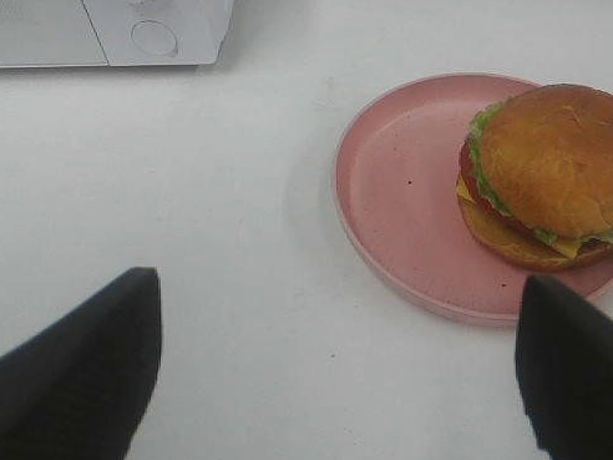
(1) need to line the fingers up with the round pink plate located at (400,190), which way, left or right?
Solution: right
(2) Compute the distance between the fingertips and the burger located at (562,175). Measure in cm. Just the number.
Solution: 23.7
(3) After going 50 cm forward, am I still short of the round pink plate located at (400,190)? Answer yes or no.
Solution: no
